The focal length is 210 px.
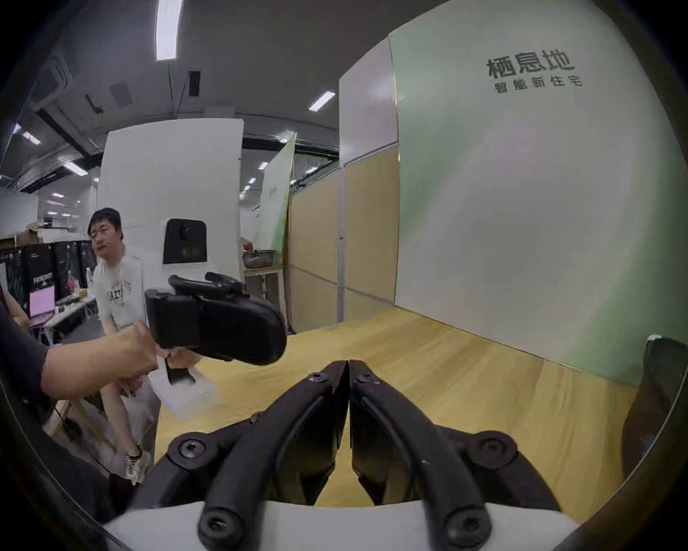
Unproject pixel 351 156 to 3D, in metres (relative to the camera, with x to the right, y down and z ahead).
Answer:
(0.040, -0.624, 0.983)

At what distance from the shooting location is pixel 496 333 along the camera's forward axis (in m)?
0.49

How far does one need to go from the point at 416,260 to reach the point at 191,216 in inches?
58.54

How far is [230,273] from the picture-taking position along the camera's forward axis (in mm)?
1439

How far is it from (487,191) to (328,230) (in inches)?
36.78

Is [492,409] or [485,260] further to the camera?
[485,260]

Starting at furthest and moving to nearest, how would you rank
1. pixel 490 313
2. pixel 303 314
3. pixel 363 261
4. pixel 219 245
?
pixel 303 314 → pixel 219 245 → pixel 363 261 → pixel 490 313

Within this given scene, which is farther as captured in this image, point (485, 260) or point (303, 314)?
point (303, 314)

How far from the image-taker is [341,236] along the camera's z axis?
114.7 cm

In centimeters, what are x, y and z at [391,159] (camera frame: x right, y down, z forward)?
(19.5, -48.1, 76.3)

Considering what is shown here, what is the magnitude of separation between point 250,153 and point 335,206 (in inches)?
227.06

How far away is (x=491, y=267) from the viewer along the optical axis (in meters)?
0.50

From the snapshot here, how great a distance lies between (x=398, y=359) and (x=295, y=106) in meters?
6.38

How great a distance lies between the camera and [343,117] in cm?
100.2

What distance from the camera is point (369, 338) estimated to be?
1.857 feet

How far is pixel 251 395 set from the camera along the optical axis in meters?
0.34

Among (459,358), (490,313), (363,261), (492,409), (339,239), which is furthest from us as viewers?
(339,239)

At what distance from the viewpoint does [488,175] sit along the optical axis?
0.46m

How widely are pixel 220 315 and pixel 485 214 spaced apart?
25.31 inches

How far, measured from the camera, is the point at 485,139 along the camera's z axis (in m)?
0.43

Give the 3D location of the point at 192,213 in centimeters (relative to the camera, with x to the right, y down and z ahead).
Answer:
(-109.3, -45.0, 119.8)

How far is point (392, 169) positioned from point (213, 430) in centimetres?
96.3

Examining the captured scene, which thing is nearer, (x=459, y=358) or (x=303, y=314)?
(x=459, y=358)
